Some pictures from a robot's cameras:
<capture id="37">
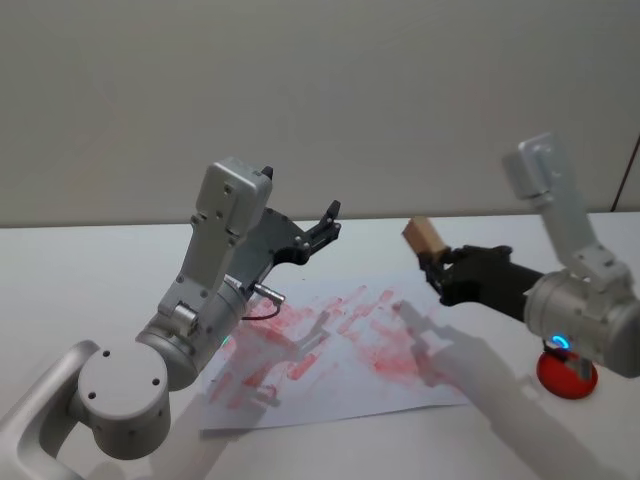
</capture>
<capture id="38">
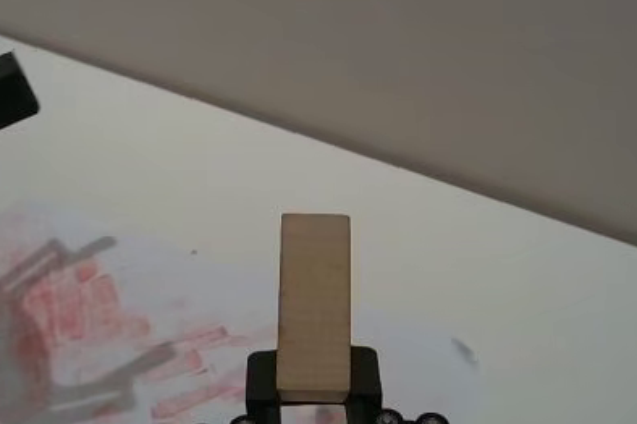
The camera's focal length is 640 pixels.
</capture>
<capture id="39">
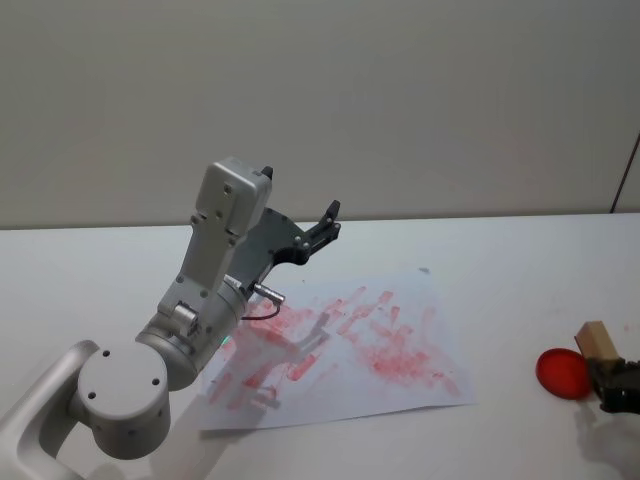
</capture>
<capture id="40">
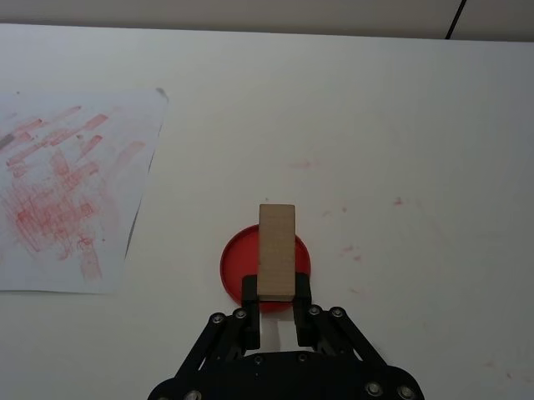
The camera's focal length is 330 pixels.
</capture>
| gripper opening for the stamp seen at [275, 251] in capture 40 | 1.9 cm |
